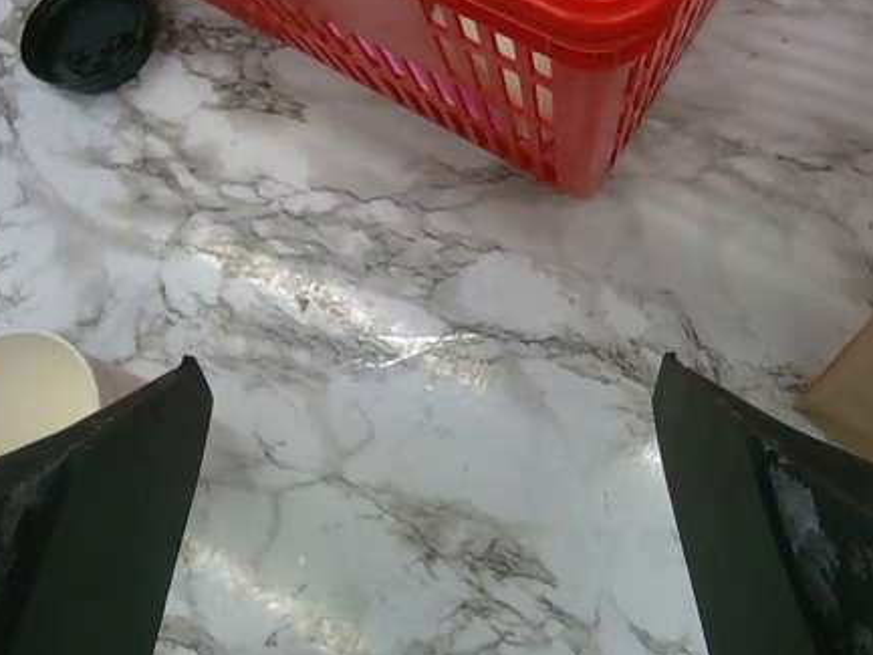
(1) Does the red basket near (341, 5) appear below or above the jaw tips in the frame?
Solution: above
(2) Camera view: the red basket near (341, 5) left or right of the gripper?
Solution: left
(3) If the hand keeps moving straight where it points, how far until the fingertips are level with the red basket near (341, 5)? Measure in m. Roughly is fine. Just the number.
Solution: 0.23
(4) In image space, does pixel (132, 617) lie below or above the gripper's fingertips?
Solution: below
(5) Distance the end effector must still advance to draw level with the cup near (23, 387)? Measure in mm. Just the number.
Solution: 124
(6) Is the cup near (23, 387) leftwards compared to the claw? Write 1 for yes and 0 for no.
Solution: 1
